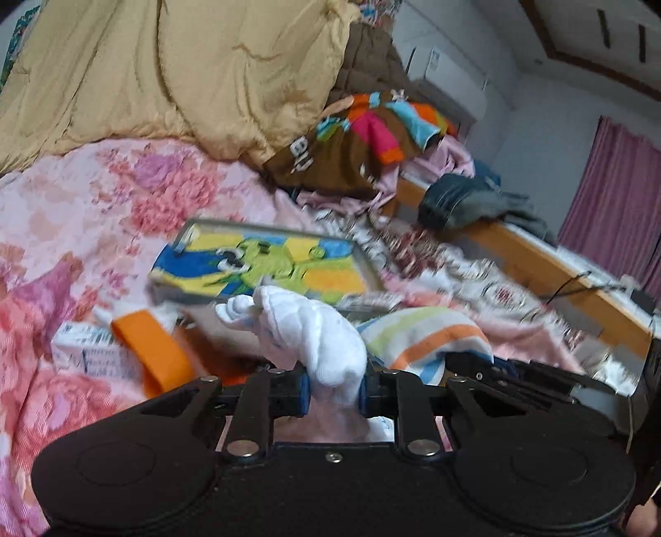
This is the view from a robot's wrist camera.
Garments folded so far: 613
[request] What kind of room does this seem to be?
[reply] A cluttered bedroom
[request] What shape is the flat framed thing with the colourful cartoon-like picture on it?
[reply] Rectangular
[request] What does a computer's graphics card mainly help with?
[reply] Rendering images and video
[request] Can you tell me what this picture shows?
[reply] A black two-fingered gripper holds a bunched white cloth over a messy bed strewn with fabrics, a small box and a colourful framed picture.
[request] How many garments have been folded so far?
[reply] 613 garments
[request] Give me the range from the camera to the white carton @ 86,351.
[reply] 22.2 cm.
